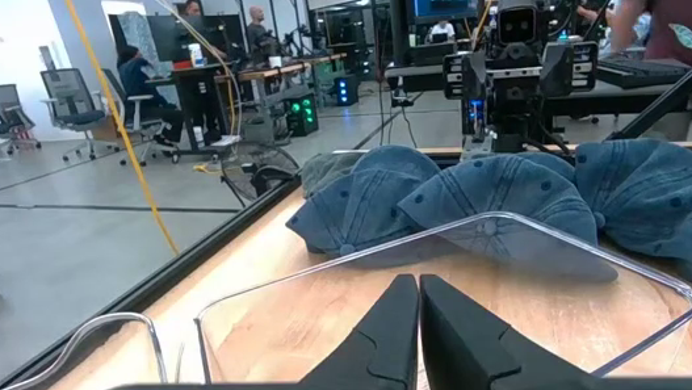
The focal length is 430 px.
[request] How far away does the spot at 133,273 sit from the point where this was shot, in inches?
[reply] Roughly 95.3 in.
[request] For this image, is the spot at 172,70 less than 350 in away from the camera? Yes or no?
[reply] yes
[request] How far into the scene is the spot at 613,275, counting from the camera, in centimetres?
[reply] 37.8 cm from the camera.
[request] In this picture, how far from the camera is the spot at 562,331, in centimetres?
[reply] That's 32.7 cm.
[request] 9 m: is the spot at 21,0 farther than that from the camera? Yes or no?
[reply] no
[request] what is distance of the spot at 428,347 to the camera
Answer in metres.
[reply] That's 0.087 m.
